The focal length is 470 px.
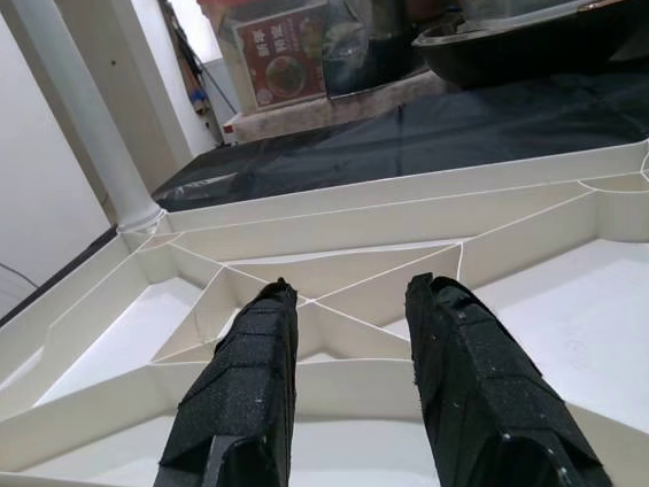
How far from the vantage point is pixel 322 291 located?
0.331 metres

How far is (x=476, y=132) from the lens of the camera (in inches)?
24.37

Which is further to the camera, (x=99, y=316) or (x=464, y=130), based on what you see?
(x=464, y=130)

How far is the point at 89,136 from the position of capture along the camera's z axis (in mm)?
459

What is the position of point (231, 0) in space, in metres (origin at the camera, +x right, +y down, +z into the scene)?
(-0.209, -0.548, 1.067)

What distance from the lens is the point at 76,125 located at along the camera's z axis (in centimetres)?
45.7

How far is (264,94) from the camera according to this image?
1.166 meters

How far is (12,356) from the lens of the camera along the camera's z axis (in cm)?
36.1

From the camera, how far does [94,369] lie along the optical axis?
33.7 centimetres

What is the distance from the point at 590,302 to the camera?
0.266 meters

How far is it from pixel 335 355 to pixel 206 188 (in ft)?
1.507

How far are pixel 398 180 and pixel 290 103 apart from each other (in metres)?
0.818

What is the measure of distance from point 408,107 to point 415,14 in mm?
470

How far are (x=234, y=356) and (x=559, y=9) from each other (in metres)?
0.782

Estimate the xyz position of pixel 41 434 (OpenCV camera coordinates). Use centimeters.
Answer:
(-15.1, 10.3, 24.9)

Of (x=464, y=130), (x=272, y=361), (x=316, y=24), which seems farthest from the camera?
(x=316, y=24)

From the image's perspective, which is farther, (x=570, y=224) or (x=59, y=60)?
(x=59, y=60)

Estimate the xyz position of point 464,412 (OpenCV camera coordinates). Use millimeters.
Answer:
(21, 25, 71)

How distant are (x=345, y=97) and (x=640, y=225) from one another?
897 mm

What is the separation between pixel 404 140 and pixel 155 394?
505 mm

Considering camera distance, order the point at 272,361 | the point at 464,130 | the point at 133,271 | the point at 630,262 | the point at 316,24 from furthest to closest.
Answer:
the point at 316,24 → the point at 464,130 → the point at 133,271 → the point at 630,262 → the point at 272,361

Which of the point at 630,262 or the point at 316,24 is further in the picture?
the point at 316,24

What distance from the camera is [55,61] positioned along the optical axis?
430mm
